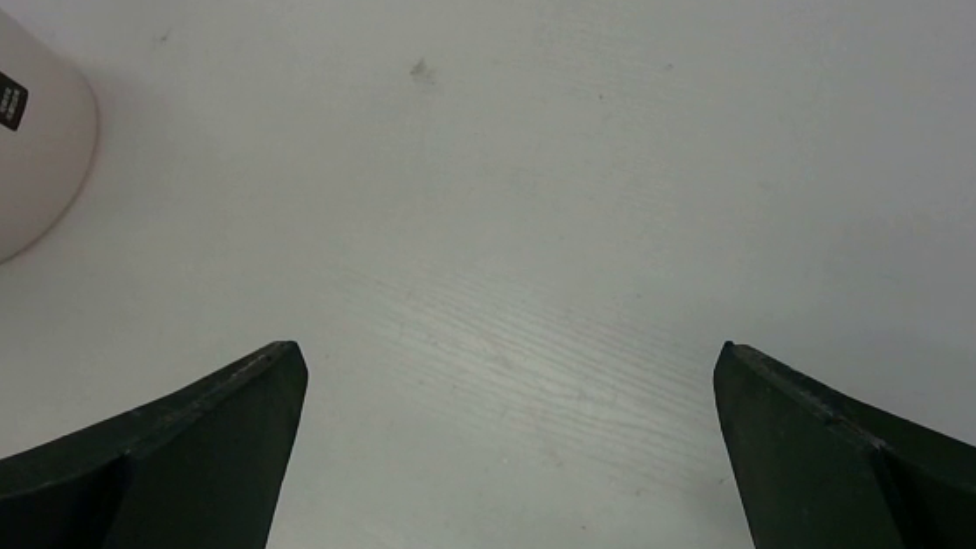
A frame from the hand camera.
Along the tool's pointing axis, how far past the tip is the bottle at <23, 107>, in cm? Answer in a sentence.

Moving straight along its axis, the tool tip reaches the level of the bottle at <23, 107> after 23.7 cm.

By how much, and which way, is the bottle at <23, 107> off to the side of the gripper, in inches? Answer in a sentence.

Taken left-right from the claw, the bottle at <23, 107> is located 10.9 in left.

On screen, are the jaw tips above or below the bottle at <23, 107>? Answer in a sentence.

The jaw tips appear below the bottle at <23, 107> in the image.

